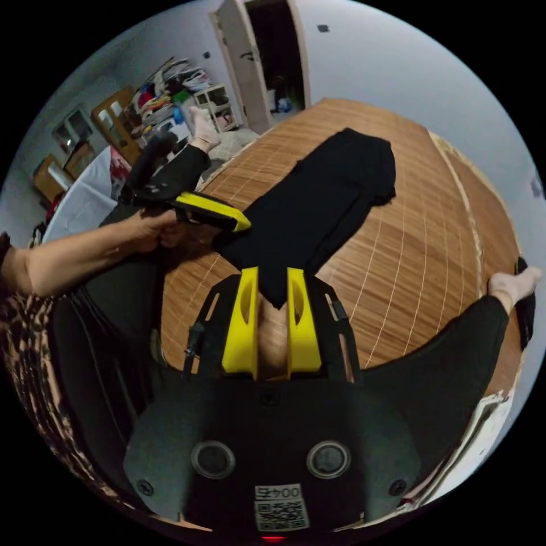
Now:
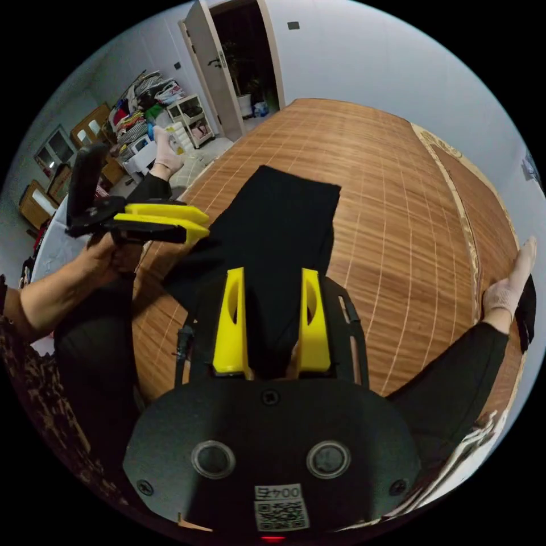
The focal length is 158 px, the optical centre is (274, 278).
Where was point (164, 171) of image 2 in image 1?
[204, 144]
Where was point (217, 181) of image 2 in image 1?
[263, 153]
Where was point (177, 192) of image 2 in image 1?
[216, 164]
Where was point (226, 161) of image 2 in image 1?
[269, 140]
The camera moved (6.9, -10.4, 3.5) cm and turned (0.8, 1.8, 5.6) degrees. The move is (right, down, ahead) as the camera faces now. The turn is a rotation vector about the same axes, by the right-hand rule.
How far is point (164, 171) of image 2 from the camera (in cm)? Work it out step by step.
In image 1: (204, 144)
Lens distortion: too large to triangulate
Depth by eye ≈ 43.6 cm
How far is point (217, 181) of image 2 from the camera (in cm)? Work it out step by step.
In image 1: (263, 153)
Lens distortion: too large to triangulate
Depth by eye ≈ 35.5 cm
